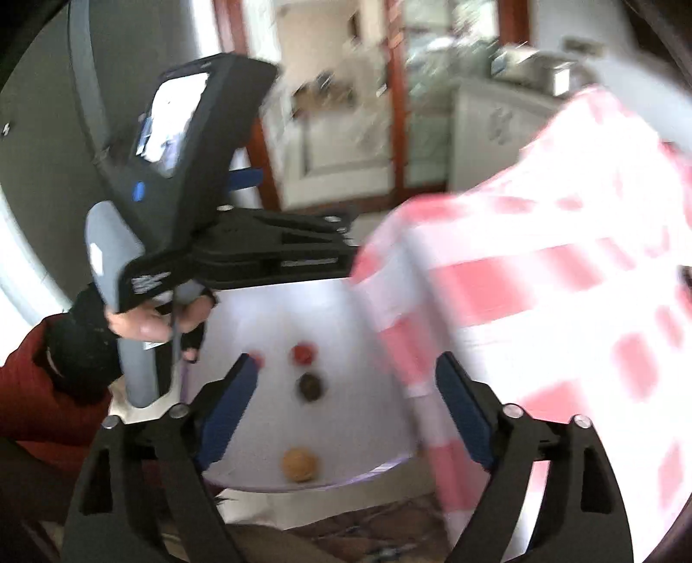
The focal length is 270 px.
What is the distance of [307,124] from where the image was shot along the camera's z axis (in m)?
2.512

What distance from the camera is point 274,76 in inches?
3.29

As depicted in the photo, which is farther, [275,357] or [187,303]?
[275,357]

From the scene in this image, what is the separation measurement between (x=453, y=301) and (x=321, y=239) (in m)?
0.098

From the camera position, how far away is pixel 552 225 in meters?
0.224

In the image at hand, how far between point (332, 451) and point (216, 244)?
0.303 metres

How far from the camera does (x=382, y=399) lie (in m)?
0.342

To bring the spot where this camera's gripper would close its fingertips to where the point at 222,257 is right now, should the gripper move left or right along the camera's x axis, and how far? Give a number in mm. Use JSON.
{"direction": "left", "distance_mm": 55}

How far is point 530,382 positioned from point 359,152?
2.449 metres

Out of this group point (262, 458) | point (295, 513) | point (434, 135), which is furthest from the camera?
point (434, 135)

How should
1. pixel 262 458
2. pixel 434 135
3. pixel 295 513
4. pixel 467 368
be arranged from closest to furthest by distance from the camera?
pixel 467 368 < pixel 295 513 < pixel 262 458 < pixel 434 135

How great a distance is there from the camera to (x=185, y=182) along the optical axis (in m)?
0.080

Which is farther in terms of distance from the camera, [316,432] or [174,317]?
[316,432]

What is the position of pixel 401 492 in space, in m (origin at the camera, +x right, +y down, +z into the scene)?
(0.068, 0.258, 0.256)

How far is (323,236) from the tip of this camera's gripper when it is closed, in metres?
0.070

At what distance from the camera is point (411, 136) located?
1270 mm

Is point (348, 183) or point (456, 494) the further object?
point (348, 183)

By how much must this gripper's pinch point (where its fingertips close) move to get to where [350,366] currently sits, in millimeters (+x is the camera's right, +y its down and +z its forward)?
(3, 81, 254)

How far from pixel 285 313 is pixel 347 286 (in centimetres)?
12.0

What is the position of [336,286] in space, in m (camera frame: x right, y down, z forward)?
(-0.019, -0.002, 0.450)

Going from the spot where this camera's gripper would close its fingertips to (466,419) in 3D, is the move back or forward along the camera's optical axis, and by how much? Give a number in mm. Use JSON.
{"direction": "back", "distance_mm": 52}

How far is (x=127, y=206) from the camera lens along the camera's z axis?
0.313 feet

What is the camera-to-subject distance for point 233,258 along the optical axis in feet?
0.353

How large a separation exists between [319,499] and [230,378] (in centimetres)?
28.7

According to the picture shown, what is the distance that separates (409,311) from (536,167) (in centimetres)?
23.3

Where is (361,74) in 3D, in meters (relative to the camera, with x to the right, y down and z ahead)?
(0.123, -1.895, 1.822)

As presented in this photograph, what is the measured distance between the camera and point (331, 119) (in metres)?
2.526
